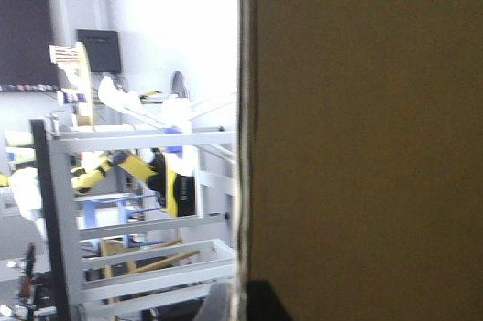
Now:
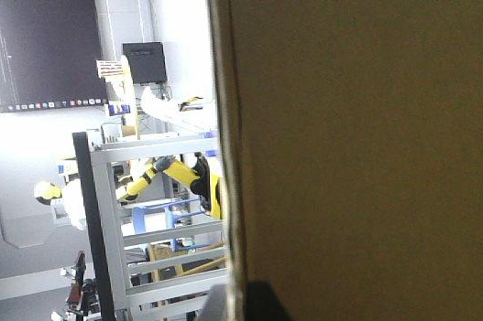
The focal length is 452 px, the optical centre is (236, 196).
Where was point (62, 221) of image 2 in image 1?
[10, 211]
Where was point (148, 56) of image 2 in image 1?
[104, 44]
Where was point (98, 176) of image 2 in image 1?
[55, 166]
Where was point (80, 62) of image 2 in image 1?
[30, 45]
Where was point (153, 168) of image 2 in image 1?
[108, 161]
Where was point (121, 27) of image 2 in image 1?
[75, 12]
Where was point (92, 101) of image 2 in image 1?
[41, 87]
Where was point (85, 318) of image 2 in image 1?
[36, 313]
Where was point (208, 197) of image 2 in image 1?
[164, 193]
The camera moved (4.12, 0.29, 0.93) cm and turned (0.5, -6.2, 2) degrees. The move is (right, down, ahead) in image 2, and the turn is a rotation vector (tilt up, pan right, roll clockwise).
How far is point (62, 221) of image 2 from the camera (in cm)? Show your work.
Match in image 1: (10, 211)
Lens distortion: small
Without the rotation = (10, 211) rotated by (-0.5, 6.2, -2) degrees = (69, 221)
Parallax in x = 69 − 62 = 7 px, too small to triangulate
Estimated depth ≈ 263.7 cm
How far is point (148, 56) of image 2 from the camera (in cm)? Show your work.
Match in image 1: (104, 44)
Lens distortion: small
Without the rotation = (104, 44) rotated by (-0.5, 6.2, -2) degrees = (151, 56)
Parallax in x = 151 − 148 = 3 px, too small to triangulate
Estimated depth ≈ 588.4 cm
